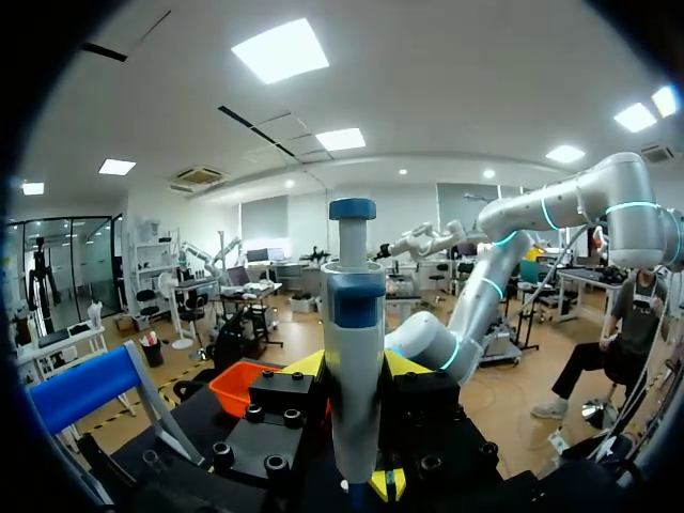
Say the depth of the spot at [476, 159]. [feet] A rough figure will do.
10 ft.
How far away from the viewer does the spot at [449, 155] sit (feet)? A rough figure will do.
10 ft.
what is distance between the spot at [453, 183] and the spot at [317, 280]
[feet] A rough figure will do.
12 ft.
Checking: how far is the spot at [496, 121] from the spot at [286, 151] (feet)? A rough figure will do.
10 ft.
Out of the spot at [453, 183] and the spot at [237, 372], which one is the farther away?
The spot at [453, 183].
